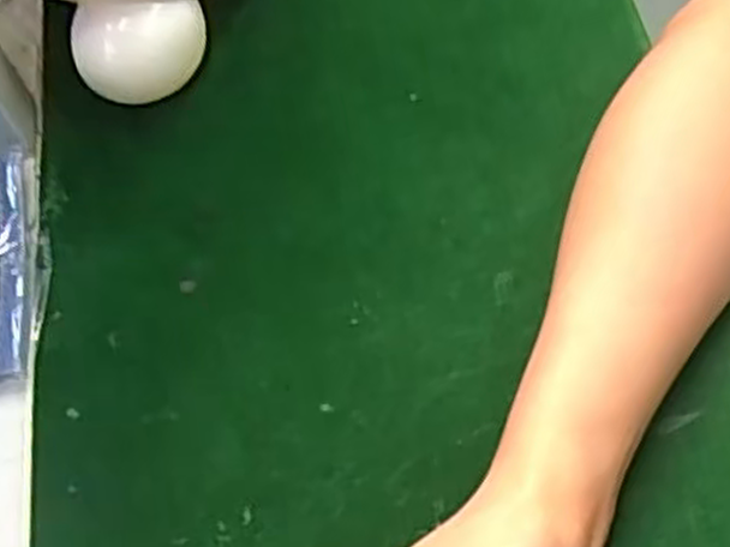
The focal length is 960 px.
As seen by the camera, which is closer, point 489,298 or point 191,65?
point 489,298

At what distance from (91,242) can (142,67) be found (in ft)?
0.300

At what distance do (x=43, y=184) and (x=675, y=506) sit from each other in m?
0.325

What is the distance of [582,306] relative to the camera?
0.328 meters

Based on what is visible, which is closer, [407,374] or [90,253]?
[407,374]

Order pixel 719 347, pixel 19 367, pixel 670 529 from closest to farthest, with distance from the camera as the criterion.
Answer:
pixel 670 529 → pixel 719 347 → pixel 19 367

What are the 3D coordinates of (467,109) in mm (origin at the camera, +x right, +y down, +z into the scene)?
(51, -78, 469)

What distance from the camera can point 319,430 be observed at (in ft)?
1.265

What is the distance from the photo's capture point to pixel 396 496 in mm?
365

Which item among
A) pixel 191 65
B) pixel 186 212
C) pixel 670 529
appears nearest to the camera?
pixel 670 529

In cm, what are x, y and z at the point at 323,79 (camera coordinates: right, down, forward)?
(-1.8, -9.3, 48.8)

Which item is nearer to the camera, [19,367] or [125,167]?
[19,367]

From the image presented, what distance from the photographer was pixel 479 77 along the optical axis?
0.481 m

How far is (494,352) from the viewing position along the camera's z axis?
0.390 m

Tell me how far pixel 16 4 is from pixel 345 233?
0.740ft

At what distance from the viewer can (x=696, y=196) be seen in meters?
0.341

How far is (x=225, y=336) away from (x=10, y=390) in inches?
3.40

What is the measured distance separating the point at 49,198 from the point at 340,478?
0.674 ft

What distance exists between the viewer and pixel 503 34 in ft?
1.626

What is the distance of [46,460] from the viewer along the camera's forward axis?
0.393 metres

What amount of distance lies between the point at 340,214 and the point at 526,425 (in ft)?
0.549

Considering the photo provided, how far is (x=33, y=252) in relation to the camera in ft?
1.458

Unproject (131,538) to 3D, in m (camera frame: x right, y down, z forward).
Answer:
(-0.087, 0.101, 0.371)
